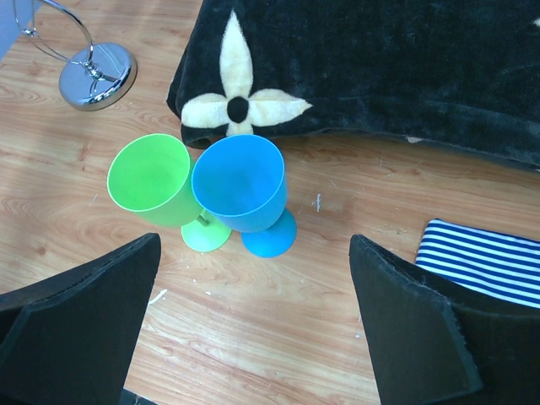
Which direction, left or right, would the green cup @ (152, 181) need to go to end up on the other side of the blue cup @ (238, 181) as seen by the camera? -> Right
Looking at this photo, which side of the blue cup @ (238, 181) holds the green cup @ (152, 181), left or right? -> Left
